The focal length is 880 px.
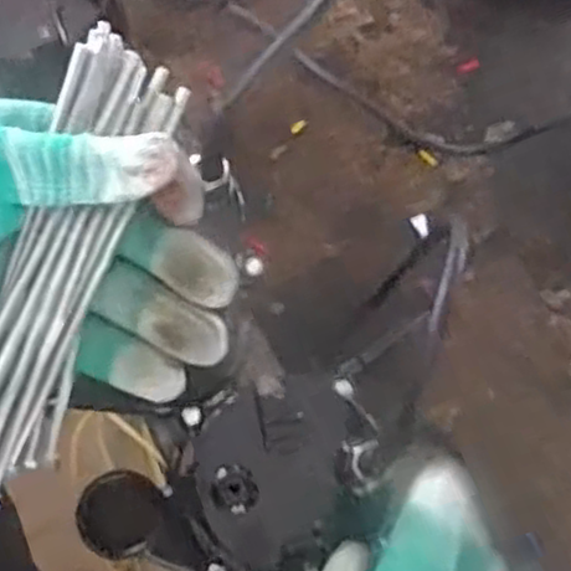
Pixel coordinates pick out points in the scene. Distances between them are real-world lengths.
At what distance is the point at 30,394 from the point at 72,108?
0.105 meters

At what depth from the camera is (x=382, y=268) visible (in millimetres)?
633

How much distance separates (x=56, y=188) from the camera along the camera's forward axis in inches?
11.44

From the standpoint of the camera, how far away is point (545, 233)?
65.5 cm

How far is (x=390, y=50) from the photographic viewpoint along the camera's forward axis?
0.678m

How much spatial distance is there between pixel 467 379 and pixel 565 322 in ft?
0.265

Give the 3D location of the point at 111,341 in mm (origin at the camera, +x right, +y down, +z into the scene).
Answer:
(-64, 21, 317)

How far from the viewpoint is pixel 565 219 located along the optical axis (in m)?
0.657

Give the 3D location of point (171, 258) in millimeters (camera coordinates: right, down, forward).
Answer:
(-40, -9, 305)

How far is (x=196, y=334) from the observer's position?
30.1 cm

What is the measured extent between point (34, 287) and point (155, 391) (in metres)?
0.058

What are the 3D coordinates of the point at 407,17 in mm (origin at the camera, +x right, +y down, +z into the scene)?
(90, -203, 688)

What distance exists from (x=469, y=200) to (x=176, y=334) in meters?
0.399

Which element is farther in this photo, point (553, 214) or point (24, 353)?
point (553, 214)

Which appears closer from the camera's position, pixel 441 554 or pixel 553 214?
pixel 441 554

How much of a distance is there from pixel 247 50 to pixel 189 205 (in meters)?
0.382

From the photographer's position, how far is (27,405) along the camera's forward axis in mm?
308

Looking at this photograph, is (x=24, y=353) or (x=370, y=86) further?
(x=370, y=86)

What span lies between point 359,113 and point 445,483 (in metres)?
0.412

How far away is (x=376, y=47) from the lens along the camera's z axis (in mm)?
677

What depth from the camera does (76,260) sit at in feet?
1.031
